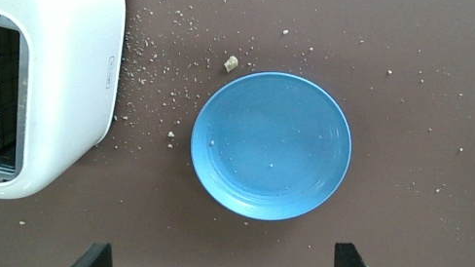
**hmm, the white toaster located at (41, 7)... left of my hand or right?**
left

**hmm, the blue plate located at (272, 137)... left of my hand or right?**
right

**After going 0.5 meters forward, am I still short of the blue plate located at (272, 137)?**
no

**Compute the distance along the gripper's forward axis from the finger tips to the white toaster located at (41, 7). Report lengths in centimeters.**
13.4 centimeters

